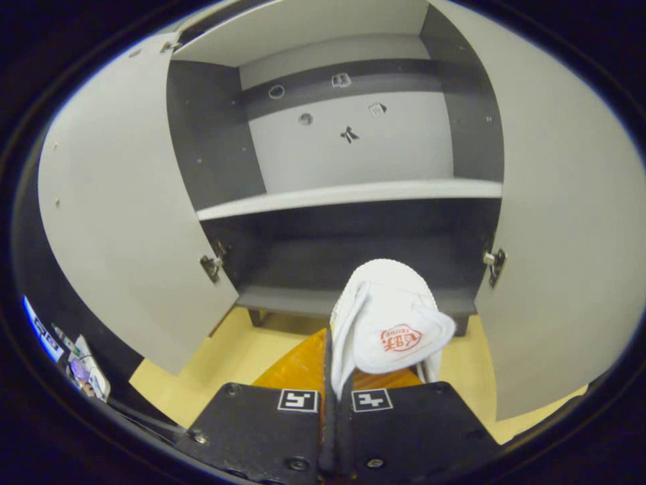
<question>the depth at the shoe cabinet at pixel (346, 222)? Give it in cm. Round it.</question>
<answer>The shoe cabinet at pixel (346, 222) has a depth from the camera of 55 cm.</answer>
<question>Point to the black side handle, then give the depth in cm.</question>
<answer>I can't answer that: there isn't a black side handle in the photo.</answer>
<question>Locate the pale shelf and estimate the distance from the camera (cm).</question>
<answer>(346, 193), 22 cm</answer>
